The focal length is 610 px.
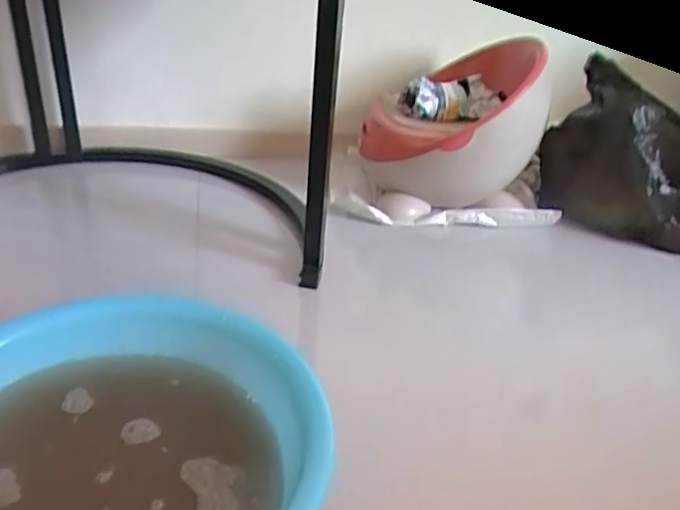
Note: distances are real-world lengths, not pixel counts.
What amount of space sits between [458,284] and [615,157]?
370mm

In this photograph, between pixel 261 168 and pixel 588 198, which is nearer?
pixel 588 198

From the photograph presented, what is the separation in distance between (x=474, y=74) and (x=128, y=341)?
2.633ft

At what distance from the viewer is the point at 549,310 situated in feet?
3.96

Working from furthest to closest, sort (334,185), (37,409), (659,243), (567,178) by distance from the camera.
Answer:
1. (334,185)
2. (567,178)
3. (659,243)
4. (37,409)

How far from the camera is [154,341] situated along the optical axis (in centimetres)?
63.2

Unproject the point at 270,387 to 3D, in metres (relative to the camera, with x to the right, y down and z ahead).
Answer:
(-0.068, 0.131, 0.601)

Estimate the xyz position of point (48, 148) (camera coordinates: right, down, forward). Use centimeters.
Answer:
(-59.9, -21.8, 126.8)

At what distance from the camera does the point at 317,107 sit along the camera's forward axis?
0.95 m

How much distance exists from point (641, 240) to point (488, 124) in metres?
0.36

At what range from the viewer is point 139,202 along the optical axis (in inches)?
45.61

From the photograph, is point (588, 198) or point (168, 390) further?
point (588, 198)

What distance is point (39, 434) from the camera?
54.2 centimetres

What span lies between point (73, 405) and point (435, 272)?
0.76 meters

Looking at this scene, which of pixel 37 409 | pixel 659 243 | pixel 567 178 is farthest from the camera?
pixel 567 178

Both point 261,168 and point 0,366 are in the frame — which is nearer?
point 0,366

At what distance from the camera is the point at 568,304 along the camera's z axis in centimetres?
119.4

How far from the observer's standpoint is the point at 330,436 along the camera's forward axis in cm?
48.8

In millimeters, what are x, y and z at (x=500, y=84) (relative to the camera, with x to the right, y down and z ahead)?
(300, -320, 1137)

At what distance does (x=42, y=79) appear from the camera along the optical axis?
1.18 metres

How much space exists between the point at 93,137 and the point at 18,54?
218 millimetres

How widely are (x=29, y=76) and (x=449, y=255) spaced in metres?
0.87

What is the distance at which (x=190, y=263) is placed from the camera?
1.08m
